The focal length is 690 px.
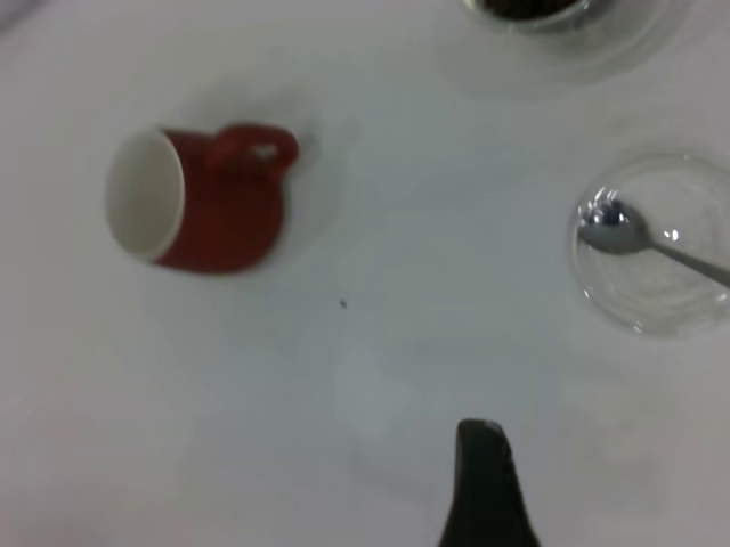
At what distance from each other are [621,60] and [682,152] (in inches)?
2.24

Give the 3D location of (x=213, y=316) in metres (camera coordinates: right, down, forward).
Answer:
(-0.107, 0.027, 0.511)

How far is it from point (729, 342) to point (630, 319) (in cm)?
4.4

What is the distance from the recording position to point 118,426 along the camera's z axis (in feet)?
1.886

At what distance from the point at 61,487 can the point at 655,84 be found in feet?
1.869

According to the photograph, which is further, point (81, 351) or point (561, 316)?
point (81, 351)

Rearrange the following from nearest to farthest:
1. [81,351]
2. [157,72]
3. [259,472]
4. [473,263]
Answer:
[473,263], [259,472], [157,72], [81,351]

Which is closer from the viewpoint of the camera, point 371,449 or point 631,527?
point 631,527

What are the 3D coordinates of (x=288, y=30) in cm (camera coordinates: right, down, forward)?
(-4.9, -17.1, 47.7)

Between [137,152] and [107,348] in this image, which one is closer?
[137,152]

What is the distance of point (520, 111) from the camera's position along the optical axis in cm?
38.0

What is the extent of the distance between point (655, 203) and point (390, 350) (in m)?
0.170

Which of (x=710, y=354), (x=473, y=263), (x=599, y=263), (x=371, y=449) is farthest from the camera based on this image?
(x=371, y=449)

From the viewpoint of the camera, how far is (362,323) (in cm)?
43.5

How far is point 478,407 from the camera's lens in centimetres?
38.8

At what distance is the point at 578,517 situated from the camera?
1.165ft

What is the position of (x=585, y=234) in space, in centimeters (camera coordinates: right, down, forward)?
(11.6, -2.3, 35.6)

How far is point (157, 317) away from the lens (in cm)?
54.8

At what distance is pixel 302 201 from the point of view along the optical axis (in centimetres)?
46.5

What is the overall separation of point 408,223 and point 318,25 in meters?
0.153

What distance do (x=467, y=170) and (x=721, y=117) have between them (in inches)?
5.08

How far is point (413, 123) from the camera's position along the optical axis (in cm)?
41.8

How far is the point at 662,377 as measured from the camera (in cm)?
33.4
